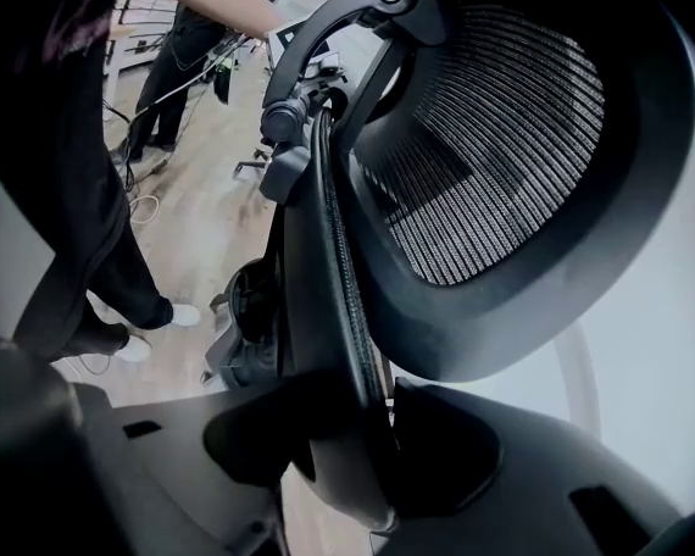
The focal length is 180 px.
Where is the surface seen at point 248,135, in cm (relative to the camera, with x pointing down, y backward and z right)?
(-161.7, -168.9, -113.5)

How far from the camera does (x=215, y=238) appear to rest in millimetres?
1034

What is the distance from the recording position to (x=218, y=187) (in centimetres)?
119.8

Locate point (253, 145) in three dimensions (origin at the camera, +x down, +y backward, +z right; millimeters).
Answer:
(-1443, -1671, -1033)

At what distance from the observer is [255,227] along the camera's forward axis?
129.5cm

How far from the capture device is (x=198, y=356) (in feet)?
2.312

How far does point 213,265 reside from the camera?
967 mm

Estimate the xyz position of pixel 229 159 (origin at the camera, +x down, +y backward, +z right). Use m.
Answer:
(-1.086, -1.379, -1.072)

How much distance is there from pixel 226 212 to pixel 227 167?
0.535 m

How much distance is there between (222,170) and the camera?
4.202ft

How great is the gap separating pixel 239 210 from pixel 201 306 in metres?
0.787

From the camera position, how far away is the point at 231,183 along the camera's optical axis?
1.293m

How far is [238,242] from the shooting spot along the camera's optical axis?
3.766 ft

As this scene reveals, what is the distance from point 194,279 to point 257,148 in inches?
63.56

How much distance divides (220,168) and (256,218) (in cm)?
58.4

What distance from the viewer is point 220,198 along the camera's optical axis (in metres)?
1.170
